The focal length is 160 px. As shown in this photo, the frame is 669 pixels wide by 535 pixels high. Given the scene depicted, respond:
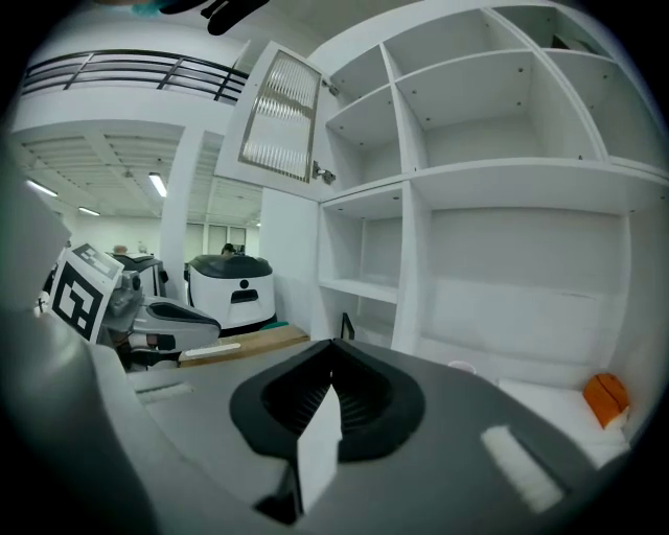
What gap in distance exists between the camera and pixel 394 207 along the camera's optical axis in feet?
1.396

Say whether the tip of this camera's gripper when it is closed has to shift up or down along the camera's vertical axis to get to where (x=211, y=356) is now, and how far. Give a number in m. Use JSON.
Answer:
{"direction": "down", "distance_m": 0.326}

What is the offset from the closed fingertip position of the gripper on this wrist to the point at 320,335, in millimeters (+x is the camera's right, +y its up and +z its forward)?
(-30, -194, 414)

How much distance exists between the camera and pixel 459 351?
38.1 centimetres

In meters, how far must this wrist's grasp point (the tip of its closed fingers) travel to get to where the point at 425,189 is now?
0.383

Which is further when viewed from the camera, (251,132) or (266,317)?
(266,317)

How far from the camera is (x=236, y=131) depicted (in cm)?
29.1

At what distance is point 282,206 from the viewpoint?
1.195 metres

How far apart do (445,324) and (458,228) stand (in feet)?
1.004

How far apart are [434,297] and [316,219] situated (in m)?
0.462

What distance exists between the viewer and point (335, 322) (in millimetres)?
563

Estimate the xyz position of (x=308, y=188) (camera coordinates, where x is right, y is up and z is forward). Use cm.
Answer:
(-6.7, 23.2, 44.9)

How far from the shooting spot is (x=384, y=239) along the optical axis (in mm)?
577

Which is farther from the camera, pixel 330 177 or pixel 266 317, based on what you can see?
pixel 266 317

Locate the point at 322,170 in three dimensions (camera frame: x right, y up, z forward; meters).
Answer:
(-0.027, 0.308, 0.470)

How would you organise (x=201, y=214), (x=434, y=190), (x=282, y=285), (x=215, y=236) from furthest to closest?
1. (x=215, y=236)
2. (x=201, y=214)
3. (x=282, y=285)
4. (x=434, y=190)

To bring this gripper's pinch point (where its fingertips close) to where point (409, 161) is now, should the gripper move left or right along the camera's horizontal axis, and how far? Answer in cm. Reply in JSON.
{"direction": "right", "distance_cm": 17.7}

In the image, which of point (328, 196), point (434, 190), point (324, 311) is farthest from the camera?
point (324, 311)

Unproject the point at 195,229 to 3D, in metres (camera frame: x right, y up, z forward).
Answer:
(-4.852, 1.286, 4.596)

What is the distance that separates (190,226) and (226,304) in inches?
234.64

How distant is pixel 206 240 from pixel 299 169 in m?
6.290

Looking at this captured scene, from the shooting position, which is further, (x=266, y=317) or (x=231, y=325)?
(x=266, y=317)

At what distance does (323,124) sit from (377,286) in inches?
23.22

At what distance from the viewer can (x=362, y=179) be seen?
0.621 m

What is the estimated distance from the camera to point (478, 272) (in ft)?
1.188

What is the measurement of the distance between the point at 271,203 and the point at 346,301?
122.3 cm

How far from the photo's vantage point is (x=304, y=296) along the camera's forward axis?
3.217ft
